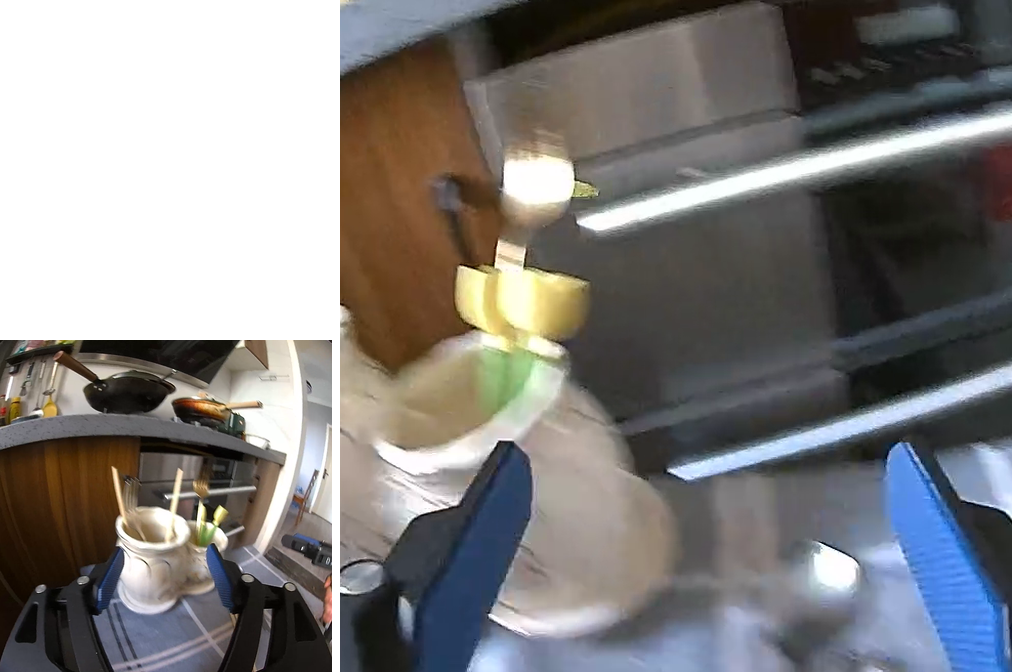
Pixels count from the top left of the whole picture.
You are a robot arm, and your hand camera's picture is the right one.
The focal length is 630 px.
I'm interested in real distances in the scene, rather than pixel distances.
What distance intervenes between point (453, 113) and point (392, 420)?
236 millimetres

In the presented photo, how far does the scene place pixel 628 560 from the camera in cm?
25.6

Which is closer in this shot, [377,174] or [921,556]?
[921,556]

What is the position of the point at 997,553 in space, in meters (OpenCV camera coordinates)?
(0.044, 0.031, 0.076)

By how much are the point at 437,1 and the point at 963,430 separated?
561 mm

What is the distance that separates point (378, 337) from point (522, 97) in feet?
0.732

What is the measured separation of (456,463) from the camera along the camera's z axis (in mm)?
200

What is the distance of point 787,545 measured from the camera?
278 millimetres

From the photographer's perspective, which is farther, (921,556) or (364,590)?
(921,556)

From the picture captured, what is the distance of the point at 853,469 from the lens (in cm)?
30.3

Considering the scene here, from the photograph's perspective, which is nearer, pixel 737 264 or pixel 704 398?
pixel 737 264

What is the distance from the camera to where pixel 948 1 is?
36.3cm

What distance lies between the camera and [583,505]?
229 mm

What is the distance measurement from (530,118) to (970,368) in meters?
0.422

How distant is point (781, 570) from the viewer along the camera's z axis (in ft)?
0.877

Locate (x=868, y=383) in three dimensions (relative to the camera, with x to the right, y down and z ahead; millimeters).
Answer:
(164, 42, 519)

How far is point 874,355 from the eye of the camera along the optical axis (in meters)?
0.509

